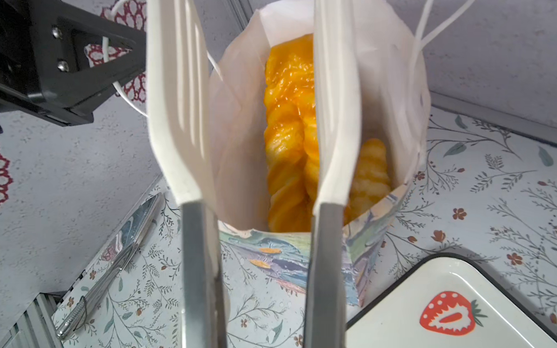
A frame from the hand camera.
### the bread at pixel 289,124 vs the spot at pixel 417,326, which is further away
spot at pixel 417,326

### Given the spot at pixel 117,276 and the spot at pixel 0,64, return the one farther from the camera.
spot at pixel 117,276

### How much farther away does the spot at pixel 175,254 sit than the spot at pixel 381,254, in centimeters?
10.8

